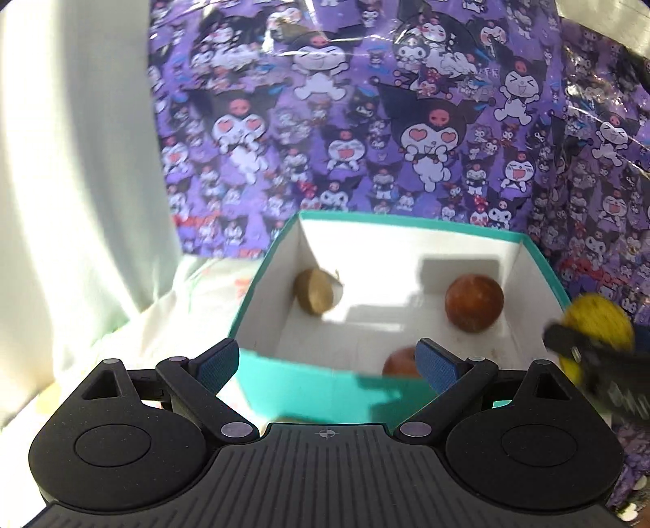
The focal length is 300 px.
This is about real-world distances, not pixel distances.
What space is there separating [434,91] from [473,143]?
7.6 centimetres

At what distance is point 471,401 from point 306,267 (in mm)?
339

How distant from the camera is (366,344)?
33.2cm

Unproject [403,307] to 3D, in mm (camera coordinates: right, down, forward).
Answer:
(99, 50, 374)

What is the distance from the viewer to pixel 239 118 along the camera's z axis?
0.29 m

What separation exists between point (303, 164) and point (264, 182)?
0.05 metres

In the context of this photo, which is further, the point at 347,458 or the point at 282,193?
the point at 282,193

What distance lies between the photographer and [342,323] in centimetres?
35.7

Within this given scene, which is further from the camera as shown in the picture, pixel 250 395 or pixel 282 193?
pixel 282 193

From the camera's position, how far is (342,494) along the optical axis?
0.04 m

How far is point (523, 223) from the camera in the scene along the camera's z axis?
326mm

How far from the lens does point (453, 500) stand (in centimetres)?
3.7

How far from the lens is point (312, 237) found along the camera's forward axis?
0.37m

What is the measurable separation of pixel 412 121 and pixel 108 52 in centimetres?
33.4

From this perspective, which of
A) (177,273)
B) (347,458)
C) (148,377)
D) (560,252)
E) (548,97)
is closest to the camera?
(347,458)

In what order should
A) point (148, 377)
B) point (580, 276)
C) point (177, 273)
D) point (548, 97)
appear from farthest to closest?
point (177, 273)
point (580, 276)
point (548, 97)
point (148, 377)

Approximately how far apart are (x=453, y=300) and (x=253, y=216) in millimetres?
261

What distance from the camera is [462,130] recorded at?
270 millimetres

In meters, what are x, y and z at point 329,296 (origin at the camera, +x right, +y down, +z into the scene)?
(0.005, 0.035, 0.366)

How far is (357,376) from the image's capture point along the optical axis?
0.587 feet

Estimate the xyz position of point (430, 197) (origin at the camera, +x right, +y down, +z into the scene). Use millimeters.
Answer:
(123, -82, 336)

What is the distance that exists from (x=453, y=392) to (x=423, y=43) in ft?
0.92

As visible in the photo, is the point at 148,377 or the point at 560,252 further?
the point at 560,252
